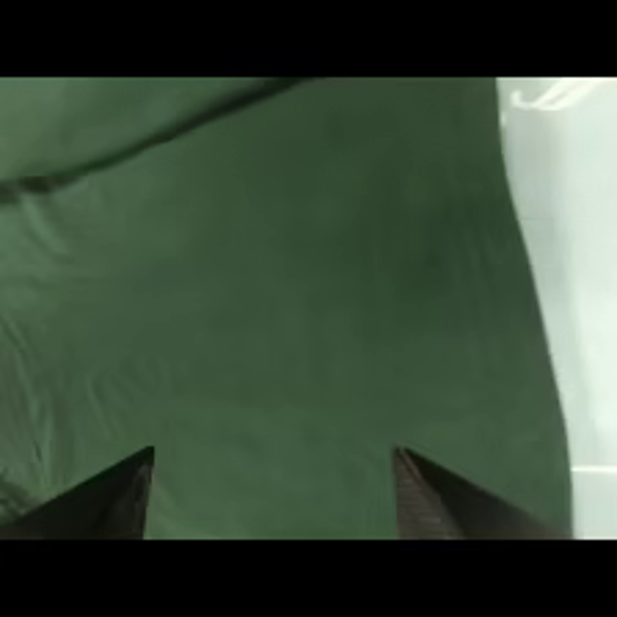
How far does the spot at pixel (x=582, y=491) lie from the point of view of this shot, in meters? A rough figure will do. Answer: 0.21 meters
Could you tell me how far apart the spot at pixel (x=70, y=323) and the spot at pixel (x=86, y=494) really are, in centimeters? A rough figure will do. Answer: 22 centimeters
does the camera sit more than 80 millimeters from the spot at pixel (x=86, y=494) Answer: yes
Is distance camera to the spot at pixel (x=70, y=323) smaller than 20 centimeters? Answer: no
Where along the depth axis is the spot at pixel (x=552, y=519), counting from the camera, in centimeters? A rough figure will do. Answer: 22 centimeters
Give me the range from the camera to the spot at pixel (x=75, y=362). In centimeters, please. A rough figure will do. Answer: 37 centimeters
